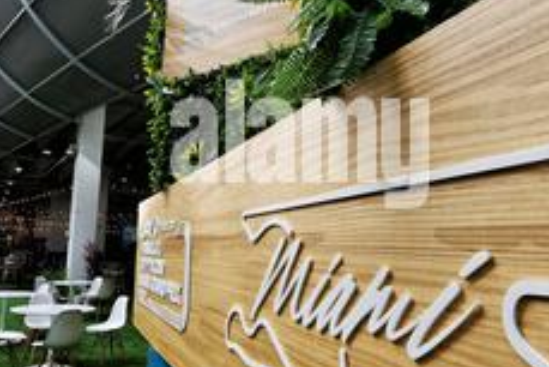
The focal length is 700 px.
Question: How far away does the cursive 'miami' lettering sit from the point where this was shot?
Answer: Around 6.5 ft.

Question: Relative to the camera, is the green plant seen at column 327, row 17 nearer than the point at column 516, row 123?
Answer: No.

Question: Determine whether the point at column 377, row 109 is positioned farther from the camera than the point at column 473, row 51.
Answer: Yes.

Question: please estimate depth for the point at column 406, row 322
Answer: Around 5.9 ft.

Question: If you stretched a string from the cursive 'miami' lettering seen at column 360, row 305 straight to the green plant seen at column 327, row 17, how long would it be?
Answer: Around 2.8 ft.

